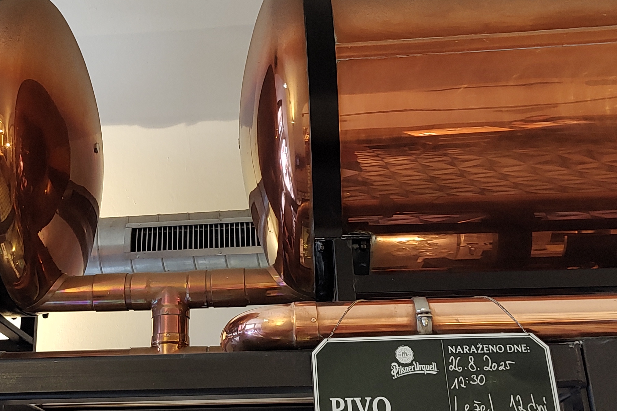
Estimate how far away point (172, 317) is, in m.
1.898
